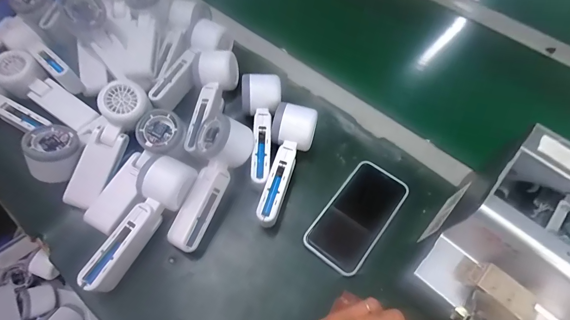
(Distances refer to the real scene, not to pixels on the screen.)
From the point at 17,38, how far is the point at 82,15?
8.8 centimetres

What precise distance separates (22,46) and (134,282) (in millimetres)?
347

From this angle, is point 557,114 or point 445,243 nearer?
point 445,243

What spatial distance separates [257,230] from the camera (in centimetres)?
40.3

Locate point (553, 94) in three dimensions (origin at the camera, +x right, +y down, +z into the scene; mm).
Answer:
(459, -112, 551)

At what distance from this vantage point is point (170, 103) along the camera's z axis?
463 millimetres

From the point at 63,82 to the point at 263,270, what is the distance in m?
0.360

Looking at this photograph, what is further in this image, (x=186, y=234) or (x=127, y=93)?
(x=127, y=93)

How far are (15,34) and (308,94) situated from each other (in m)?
0.407

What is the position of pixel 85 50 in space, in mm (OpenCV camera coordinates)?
(-289, -160, 469)

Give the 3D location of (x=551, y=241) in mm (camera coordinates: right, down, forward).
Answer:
(213, 65, 257)

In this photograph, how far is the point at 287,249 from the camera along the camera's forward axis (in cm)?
39.2

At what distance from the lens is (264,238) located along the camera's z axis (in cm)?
40.0

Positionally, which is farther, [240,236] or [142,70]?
[142,70]

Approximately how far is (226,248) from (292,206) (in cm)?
9.8

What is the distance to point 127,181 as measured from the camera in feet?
1.335

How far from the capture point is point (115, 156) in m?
0.404

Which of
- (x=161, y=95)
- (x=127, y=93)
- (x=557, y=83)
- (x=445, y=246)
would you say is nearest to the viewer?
(x=445, y=246)

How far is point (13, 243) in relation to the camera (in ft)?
2.086

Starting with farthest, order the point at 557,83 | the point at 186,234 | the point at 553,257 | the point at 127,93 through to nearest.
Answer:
the point at 557,83
the point at 127,93
the point at 186,234
the point at 553,257

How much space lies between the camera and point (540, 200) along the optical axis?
1.074 ft

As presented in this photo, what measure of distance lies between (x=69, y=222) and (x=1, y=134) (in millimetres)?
181

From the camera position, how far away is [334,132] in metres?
0.466
